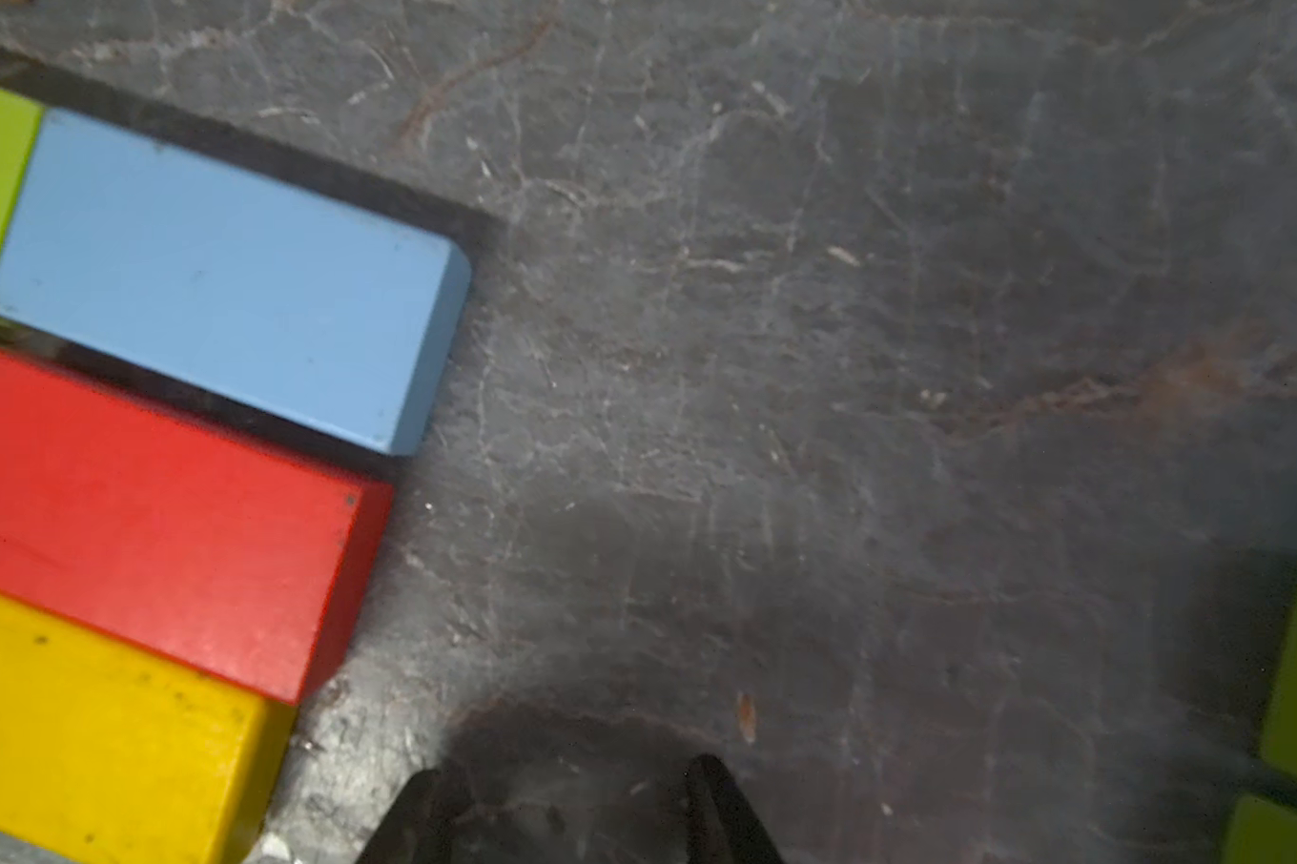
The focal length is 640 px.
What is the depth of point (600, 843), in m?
0.10
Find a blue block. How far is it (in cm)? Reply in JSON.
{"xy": [251, 288], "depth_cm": 8.7}
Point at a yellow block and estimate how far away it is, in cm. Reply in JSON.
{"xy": [16, 717], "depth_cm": 8.8}
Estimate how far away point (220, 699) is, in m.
0.09
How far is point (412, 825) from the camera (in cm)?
8.1
